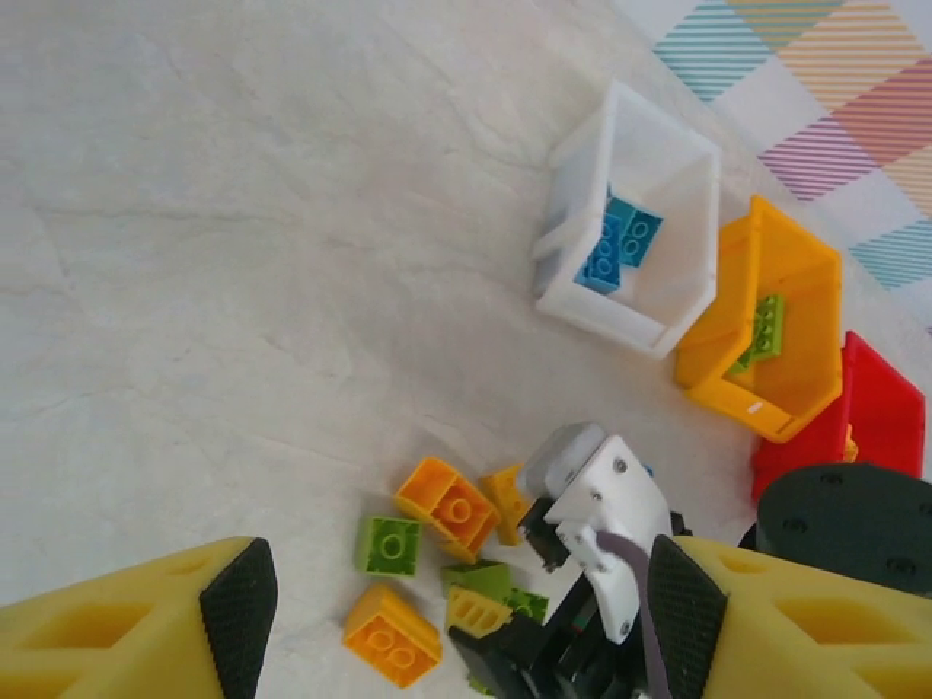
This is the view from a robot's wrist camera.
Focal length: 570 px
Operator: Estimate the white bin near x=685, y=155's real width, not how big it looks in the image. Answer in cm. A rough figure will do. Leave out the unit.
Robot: 14
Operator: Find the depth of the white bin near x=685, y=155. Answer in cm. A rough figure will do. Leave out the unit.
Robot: 47
